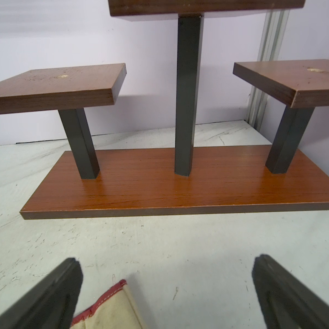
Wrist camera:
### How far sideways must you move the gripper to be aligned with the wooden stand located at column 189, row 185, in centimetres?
Approximately 3.6 cm right.

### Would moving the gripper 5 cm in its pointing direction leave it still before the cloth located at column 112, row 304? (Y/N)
N

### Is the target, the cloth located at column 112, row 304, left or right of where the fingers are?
Left!

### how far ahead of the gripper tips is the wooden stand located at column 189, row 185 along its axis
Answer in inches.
7.1 in ahead.

